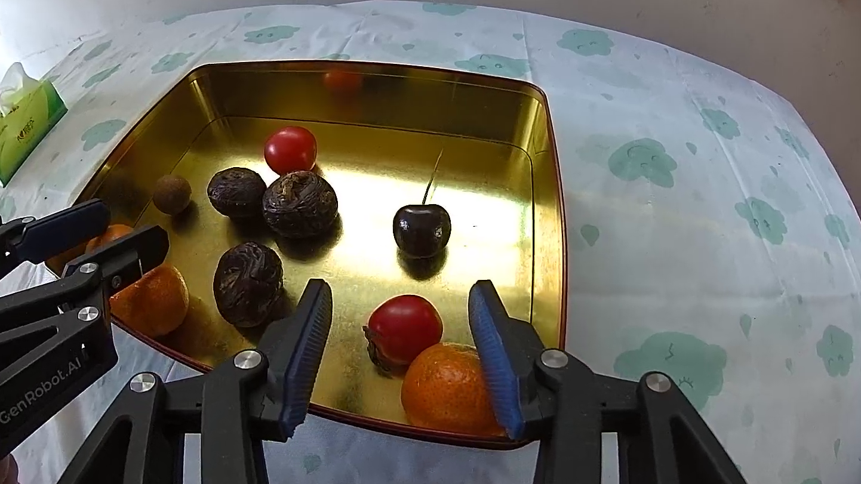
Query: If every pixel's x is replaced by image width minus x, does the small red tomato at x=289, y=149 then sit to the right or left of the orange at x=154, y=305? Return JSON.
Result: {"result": "left"}
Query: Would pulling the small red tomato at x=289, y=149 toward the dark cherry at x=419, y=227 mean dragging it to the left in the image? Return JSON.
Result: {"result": "no"}
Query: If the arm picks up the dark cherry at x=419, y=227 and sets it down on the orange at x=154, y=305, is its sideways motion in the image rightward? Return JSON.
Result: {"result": "no"}
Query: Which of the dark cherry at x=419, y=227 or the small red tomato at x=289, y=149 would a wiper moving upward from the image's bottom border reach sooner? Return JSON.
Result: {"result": "the dark cherry"}
